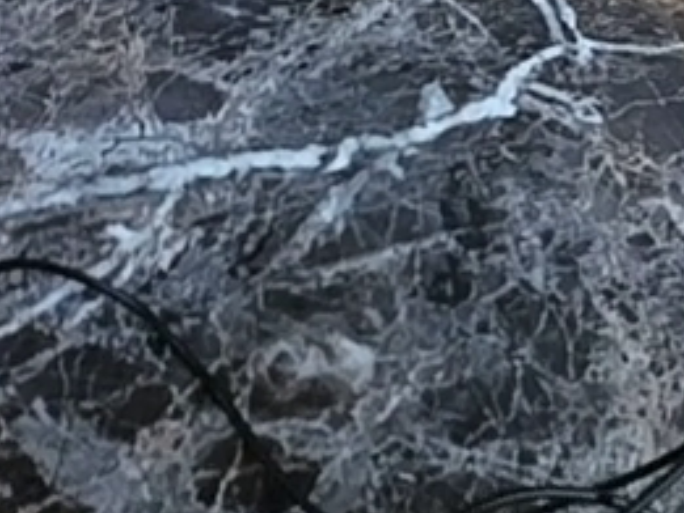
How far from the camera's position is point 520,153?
0.20 meters

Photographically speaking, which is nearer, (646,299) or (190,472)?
(190,472)

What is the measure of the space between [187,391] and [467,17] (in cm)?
13.6

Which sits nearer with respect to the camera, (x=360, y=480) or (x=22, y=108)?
(x=360, y=480)

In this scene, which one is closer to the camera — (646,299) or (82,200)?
(82,200)

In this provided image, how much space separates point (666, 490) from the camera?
0.16m

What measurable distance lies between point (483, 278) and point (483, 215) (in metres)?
0.02

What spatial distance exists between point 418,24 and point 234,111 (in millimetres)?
63

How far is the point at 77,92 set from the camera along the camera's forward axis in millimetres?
178

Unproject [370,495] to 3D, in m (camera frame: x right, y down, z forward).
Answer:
(0.004, 0.039, 0.143)

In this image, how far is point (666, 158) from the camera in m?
0.22

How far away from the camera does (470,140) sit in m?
0.20

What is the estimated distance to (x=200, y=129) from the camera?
0.18 meters

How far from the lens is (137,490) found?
13.3 centimetres

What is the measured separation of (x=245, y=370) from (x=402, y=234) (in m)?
0.05

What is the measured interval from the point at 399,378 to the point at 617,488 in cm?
4.4

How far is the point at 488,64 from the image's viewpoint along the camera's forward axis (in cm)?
22.2

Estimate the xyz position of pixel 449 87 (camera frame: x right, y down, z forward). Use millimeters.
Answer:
(26, -40, 211)

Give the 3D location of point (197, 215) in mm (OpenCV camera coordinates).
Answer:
(-27, -7, 168)

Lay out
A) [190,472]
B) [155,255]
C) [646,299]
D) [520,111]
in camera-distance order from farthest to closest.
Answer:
[520,111] > [646,299] > [155,255] > [190,472]

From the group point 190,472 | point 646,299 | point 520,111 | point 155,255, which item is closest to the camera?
point 190,472

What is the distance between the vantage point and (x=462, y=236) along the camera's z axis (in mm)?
183
